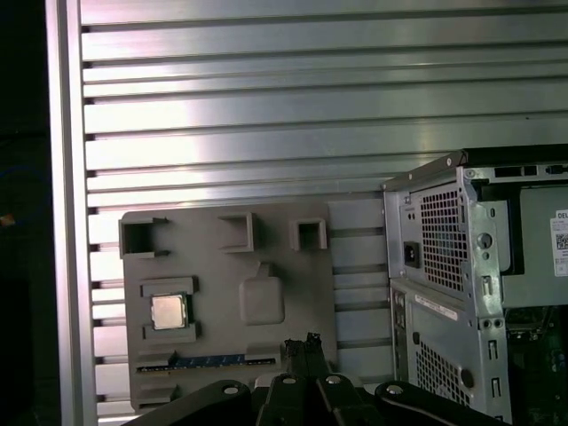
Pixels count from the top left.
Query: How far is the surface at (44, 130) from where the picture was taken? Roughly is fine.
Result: about 119 cm
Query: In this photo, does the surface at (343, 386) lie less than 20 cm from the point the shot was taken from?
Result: yes
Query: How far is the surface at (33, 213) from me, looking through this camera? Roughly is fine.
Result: about 120 cm
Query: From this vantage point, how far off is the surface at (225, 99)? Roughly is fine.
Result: about 38 cm
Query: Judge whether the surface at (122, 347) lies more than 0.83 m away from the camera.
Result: no
